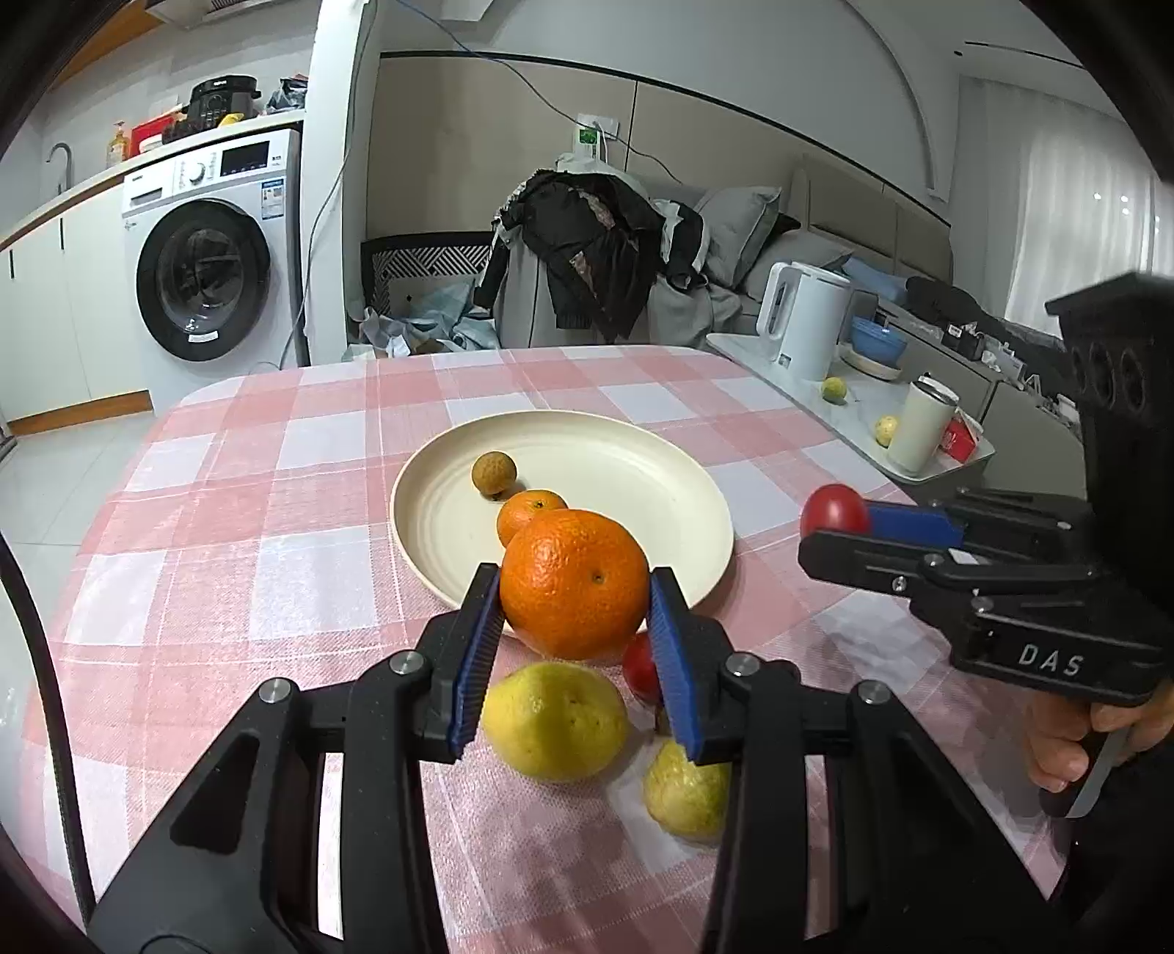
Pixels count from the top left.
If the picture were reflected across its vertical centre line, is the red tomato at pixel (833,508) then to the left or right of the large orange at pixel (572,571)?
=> left
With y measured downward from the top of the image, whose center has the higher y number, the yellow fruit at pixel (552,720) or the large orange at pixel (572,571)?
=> the yellow fruit
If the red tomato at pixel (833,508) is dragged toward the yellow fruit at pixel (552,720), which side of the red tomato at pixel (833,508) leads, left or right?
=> left
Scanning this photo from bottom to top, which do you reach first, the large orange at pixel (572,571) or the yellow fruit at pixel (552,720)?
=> the yellow fruit
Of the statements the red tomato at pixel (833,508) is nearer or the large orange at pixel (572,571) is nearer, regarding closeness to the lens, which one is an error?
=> the red tomato is nearer
